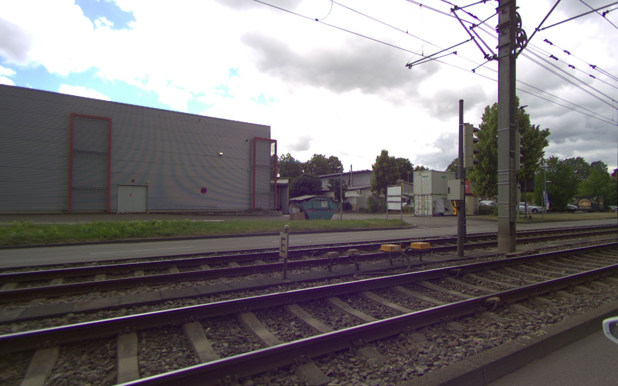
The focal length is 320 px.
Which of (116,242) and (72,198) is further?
(72,198)

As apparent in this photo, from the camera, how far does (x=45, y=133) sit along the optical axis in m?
24.2

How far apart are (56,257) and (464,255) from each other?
10.7 m

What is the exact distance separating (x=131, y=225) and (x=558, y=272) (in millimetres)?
14991

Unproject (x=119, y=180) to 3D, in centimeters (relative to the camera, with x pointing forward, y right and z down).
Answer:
(2689, -1628, -121)

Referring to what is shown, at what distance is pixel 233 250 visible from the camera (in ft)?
27.8

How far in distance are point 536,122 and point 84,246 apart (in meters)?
35.0

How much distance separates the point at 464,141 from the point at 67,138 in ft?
94.0

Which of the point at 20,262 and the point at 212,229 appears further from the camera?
the point at 212,229

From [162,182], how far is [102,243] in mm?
17665

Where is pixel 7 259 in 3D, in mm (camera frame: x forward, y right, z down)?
(8178, -7832, 1597)

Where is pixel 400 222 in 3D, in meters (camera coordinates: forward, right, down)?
(21.85, 6.12, 1.82)

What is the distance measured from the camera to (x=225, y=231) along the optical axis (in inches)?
608

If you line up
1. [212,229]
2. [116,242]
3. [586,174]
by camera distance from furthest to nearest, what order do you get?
[586,174] → [212,229] → [116,242]

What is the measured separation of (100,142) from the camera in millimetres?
26194

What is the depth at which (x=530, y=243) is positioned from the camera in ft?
32.8

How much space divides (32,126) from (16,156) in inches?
93.3

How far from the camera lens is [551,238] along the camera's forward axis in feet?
37.6

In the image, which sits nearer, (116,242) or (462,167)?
(462,167)

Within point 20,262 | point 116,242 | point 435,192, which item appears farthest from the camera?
point 435,192

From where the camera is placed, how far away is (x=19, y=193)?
2331 cm

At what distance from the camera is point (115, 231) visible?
43.3ft

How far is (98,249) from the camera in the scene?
33.6 feet
